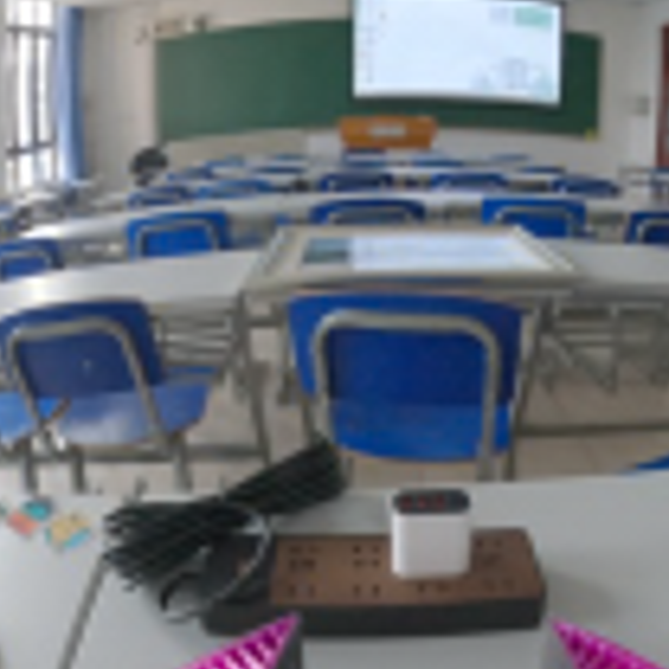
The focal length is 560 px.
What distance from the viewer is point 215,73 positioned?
6.255 m

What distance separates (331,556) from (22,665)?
9.61 inches

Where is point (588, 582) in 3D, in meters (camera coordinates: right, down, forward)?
(0.177, 0.174, 0.342)

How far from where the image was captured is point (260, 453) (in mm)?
1497

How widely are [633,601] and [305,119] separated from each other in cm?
684.7

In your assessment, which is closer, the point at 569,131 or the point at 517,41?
the point at 517,41

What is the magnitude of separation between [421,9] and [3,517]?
704.8 centimetres

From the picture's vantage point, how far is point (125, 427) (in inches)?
48.57

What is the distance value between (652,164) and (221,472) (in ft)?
22.009

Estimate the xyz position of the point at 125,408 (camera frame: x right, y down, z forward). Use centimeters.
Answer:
(-50.4, 15.9, 127.2)

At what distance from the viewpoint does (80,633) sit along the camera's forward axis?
333mm

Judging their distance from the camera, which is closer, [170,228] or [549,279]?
[549,279]

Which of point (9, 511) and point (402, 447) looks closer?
point (9, 511)

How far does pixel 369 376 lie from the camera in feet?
3.128

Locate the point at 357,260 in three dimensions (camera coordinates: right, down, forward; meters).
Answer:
(0.042, -0.150, 1.132)

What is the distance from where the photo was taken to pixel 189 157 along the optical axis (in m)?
6.650

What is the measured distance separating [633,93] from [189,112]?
5741 mm

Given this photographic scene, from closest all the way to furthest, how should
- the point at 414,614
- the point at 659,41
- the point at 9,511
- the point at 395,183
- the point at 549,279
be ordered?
the point at 414,614 → the point at 9,511 → the point at 549,279 → the point at 395,183 → the point at 659,41

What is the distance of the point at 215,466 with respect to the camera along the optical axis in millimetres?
1903

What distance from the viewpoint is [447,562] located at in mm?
325

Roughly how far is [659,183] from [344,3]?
418.4 cm

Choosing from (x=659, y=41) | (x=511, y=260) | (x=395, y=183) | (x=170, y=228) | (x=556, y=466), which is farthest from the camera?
(x=659, y=41)

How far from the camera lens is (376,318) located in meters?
0.873
